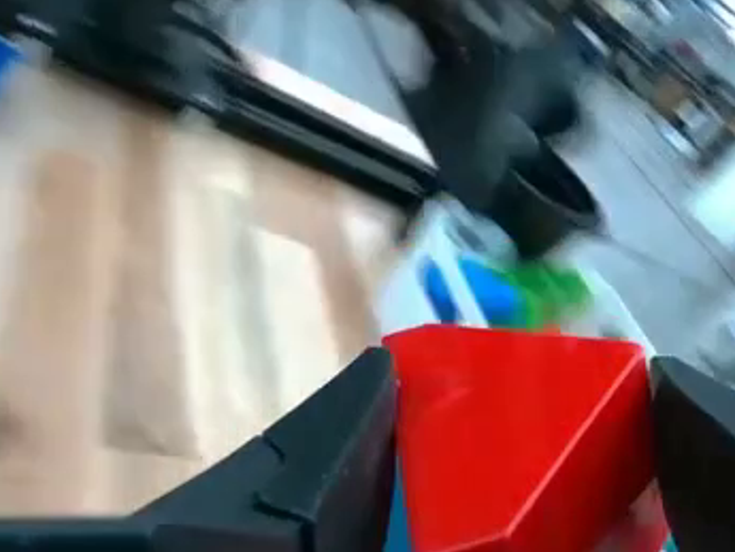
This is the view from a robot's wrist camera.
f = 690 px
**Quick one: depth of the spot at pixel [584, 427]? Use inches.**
approx. 3.2 inches

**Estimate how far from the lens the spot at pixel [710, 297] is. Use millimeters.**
approx. 4028 millimeters

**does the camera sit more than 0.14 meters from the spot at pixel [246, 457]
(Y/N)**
N

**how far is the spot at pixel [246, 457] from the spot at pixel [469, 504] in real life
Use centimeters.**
approx. 2.4 centimeters

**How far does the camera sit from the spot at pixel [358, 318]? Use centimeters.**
approx. 46.2 centimeters

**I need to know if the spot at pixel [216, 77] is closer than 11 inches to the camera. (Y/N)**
N

